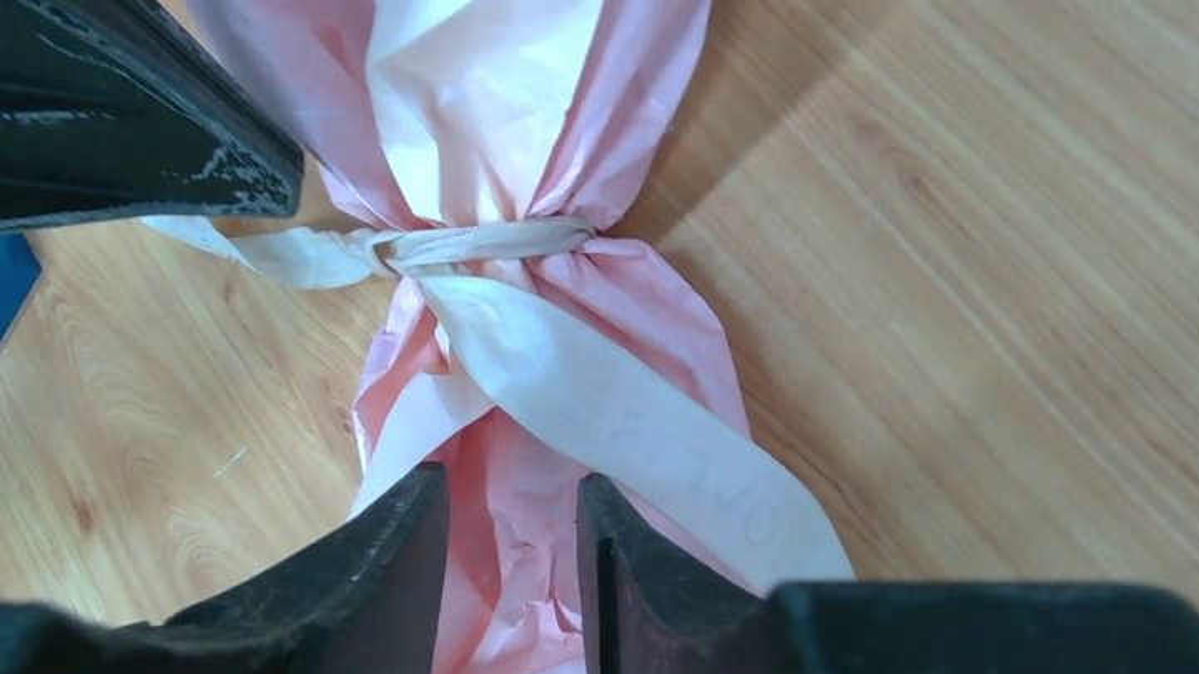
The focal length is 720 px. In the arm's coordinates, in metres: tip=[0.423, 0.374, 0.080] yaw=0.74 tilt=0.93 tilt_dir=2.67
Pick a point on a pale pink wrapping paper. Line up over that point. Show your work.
Pale pink wrapping paper: pixel (484, 117)
Where the gripper would land: (549, 469)
Error right in the image ~ -0.008 m
Error up in the image ~ 0.078 m
Image right, in the arm's axes = (cos(yaw), sin(yaw)) = (cos(0.74), sin(0.74)) = (0.738, 0.674)
Image up, in the arm's axes = (-sin(yaw), cos(yaw)) = (-0.674, 0.738)
Move = error right * image right + error up * image up = -0.008 * (0.738, 0.674) + 0.078 * (-0.674, 0.738) = (-0.058, 0.052) m
Target = tip + move = (0.423, 0.374) + (-0.058, 0.052) = (0.365, 0.426) m
Length of the move = sqrt((-0.058)**2 + 0.052**2) = 0.078 m
Lined up before moving (within 0.02 m)? 0.078 >= 0.02, so no
